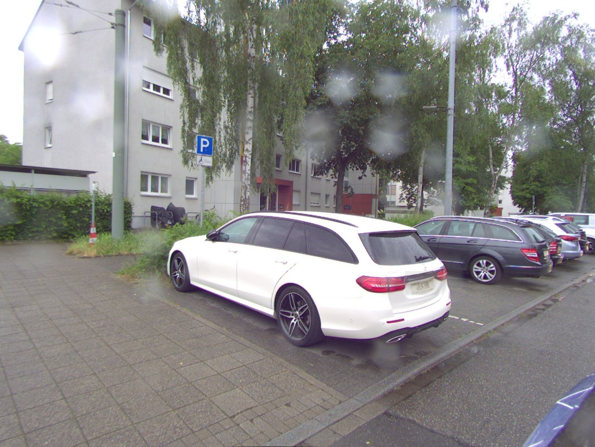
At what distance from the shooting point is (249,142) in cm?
1287

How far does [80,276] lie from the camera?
265 inches

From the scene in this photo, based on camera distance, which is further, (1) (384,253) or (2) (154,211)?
(2) (154,211)

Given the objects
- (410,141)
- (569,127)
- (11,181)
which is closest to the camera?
(11,181)

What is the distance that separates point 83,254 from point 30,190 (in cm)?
532

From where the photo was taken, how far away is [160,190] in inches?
787

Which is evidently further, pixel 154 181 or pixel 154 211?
pixel 154 181

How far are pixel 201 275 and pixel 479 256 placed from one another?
6450mm

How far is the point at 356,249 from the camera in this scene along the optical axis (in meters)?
3.97

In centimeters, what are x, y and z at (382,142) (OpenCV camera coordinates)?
(622, -574, 2770)

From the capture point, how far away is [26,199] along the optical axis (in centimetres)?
1094

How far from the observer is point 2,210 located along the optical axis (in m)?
10.6

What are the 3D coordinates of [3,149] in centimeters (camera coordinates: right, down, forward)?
(-4327, -1045, 5144)

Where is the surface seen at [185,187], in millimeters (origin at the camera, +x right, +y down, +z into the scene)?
(-6612, -2015, 21388)

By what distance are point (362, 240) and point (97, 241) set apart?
8357mm

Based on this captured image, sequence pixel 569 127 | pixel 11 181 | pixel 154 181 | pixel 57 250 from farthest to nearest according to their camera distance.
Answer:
pixel 569 127, pixel 154 181, pixel 11 181, pixel 57 250

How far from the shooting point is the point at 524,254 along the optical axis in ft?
27.0

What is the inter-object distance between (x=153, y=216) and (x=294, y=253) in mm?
16091

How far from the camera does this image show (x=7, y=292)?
5427 mm

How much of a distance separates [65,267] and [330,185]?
32.0m

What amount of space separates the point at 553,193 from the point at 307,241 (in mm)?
69854

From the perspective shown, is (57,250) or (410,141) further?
(410,141)

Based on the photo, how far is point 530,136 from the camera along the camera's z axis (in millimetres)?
30374
